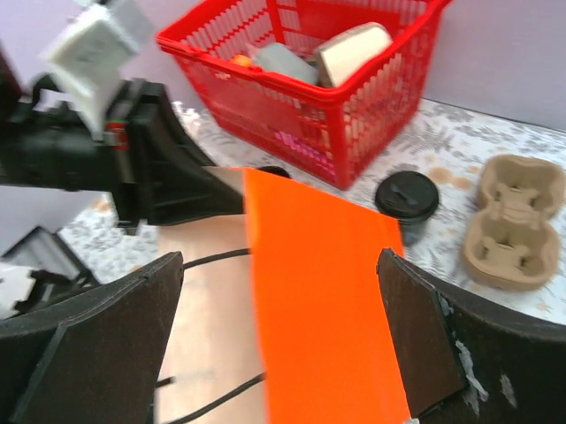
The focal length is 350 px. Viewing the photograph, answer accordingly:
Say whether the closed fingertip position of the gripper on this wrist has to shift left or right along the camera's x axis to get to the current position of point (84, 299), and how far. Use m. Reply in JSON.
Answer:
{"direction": "left", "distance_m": 0.052}

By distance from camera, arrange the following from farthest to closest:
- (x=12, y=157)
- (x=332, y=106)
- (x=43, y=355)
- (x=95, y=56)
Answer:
(x=332, y=106) → (x=12, y=157) → (x=95, y=56) → (x=43, y=355)

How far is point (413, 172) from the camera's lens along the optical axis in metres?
0.502

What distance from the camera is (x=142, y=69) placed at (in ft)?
2.592

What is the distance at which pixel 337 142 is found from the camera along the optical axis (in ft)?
1.707

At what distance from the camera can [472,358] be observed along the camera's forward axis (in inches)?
2.97

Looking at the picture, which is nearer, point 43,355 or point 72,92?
point 43,355

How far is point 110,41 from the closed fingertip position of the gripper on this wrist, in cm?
15.0

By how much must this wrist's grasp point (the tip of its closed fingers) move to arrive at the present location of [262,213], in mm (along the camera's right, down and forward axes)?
(-13, -21, 85)

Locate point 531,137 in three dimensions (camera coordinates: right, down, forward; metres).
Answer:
(0.443, -0.141, 0.614)

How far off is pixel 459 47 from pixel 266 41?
1.412ft

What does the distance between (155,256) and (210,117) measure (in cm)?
40.0

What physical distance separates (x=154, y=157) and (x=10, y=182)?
106mm

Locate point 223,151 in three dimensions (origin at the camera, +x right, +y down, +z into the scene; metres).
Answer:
(-0.136, -0.146, 0.788)

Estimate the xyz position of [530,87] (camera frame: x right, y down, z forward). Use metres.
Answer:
(0.438, -0.229, 0.609)

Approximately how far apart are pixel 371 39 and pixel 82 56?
0.473 metres

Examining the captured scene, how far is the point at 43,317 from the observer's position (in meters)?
0.079

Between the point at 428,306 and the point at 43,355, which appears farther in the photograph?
the point at 428,306

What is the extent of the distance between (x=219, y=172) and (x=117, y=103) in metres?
0.090

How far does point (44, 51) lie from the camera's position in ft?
2.118

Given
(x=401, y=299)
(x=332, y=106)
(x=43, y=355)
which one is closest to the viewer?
(x=43, y=355)

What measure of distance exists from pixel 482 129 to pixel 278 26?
20.15 inches

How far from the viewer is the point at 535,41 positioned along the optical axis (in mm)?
556

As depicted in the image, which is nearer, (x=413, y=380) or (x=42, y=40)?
(x=413, y=380)

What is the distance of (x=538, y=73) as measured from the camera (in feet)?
1.922

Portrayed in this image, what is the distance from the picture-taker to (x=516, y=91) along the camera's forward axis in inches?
24.75

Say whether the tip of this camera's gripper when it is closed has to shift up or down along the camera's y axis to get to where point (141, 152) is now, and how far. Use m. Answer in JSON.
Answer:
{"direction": "up", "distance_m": 0.062}
